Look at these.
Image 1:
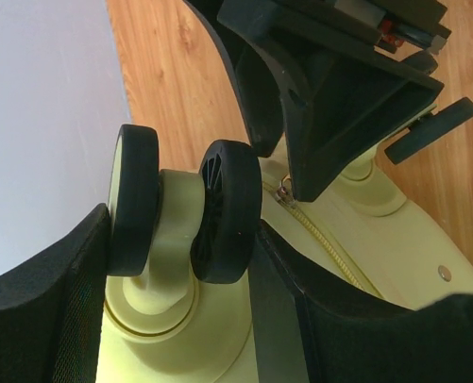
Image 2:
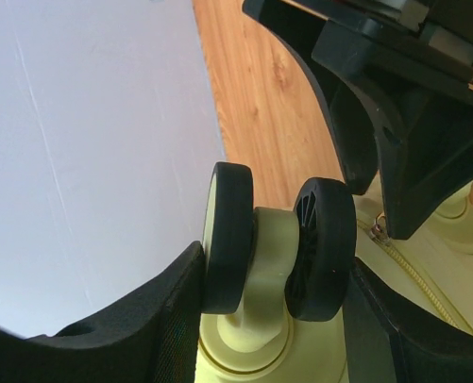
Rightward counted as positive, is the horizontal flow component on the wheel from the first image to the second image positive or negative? Positive.
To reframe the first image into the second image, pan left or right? Left.
